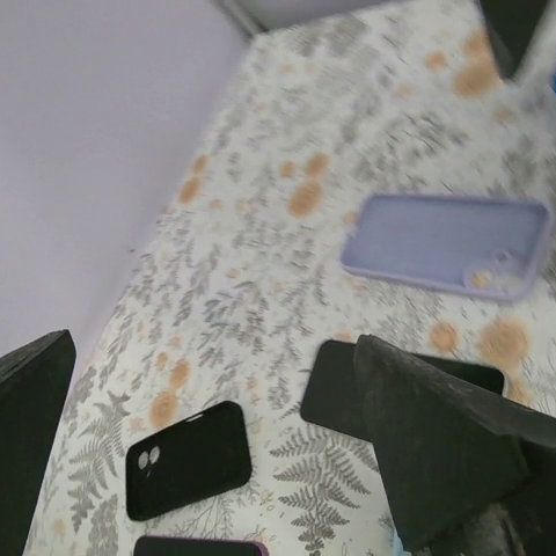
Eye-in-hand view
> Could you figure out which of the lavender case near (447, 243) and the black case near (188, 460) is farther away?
the black case
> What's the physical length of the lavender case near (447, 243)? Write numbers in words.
six inches
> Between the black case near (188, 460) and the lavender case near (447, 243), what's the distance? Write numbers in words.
twelve inches
